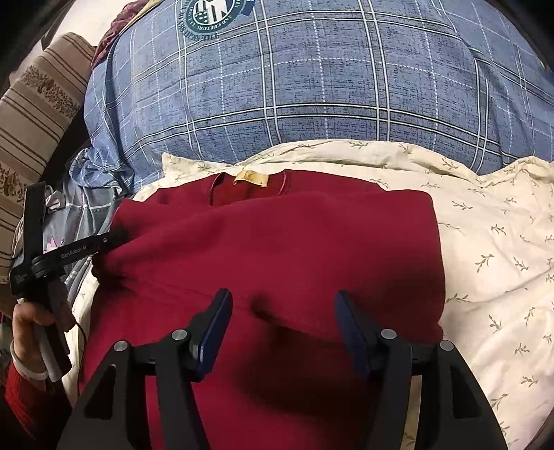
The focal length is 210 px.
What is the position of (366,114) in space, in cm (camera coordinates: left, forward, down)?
(-11.1, 22.7, -15.8)

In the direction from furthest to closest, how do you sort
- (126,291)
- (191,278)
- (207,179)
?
(207,179) > (126,291) > (191,278)

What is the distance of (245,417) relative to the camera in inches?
3.81

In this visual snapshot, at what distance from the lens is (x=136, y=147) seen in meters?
0.36

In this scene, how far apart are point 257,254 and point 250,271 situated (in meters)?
0.01

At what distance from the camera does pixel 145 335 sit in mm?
158

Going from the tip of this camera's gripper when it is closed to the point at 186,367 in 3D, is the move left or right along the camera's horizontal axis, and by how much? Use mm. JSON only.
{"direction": "left", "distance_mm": 36}

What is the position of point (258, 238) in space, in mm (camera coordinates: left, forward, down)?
(18, 175, 1)

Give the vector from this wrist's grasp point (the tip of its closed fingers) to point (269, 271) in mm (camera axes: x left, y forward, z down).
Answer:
(10, 22, -11)

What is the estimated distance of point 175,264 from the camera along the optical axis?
18.3cm

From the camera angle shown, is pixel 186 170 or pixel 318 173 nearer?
pixel 318 173

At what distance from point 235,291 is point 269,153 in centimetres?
22.2

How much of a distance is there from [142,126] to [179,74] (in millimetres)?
142

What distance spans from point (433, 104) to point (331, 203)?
0.21 meters

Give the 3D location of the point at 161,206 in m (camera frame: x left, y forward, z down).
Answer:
(0.155, 0.244, -0.040)

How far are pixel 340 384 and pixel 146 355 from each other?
10.5 centimetres

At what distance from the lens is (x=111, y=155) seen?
0.38 m

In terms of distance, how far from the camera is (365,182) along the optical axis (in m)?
0.22

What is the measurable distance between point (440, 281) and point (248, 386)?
0.14m

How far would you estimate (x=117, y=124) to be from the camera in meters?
0.35

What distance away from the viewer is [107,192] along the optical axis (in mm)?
396

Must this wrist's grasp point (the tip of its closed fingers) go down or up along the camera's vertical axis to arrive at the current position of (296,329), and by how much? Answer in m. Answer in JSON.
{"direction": "down", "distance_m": 0.022}

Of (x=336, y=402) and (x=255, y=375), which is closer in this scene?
(x=336, y=402)

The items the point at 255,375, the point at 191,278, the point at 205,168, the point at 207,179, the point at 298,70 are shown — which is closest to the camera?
the point at 255,375

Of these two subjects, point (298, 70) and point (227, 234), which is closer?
point (227, 234)

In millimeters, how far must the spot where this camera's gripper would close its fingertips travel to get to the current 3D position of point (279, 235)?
56

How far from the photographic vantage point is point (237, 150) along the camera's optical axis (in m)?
0.32
